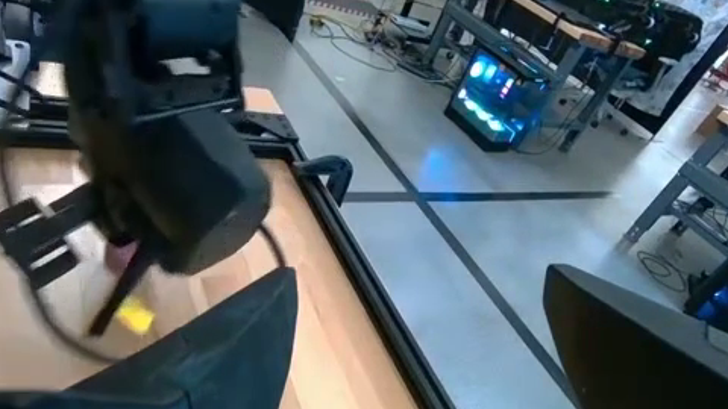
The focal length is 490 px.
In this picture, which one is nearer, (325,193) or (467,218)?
(325,193)

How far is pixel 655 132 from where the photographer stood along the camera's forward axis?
177.59 inches

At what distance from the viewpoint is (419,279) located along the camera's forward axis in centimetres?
189.0

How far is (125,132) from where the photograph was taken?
0.817 ft

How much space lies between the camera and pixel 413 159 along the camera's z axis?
2662 mm

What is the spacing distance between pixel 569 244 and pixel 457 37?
2.07 m

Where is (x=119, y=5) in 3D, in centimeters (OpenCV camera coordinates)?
(-10.9, -8.9, 21.8)

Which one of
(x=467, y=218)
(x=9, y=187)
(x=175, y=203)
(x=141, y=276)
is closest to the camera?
(x=175, y=203)

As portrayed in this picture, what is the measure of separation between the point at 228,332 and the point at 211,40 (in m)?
0.22

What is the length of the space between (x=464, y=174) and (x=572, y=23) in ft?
3.62

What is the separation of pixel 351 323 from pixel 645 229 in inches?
110.10

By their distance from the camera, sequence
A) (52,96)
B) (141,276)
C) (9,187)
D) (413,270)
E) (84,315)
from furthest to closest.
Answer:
1. (413,270)
2. (52,96)
3. (9,187)
4. (84,315)
5. (141,276)

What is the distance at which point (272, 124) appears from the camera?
25.88 inches

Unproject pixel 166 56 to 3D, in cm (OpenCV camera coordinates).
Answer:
(-9.6, -7.2, 24.0)

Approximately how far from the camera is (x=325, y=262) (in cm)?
51.5

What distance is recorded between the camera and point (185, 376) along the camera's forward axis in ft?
0.20

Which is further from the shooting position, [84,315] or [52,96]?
[52,96]

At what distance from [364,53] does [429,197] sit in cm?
176.9

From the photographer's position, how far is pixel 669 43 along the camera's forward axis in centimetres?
361.0

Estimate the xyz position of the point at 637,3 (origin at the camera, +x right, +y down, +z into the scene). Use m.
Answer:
(1.730, -1.268, 3.063)

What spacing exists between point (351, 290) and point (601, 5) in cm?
323.4

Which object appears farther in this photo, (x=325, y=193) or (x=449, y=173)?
(x=449, y=173)

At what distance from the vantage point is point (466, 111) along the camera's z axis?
3231 mm
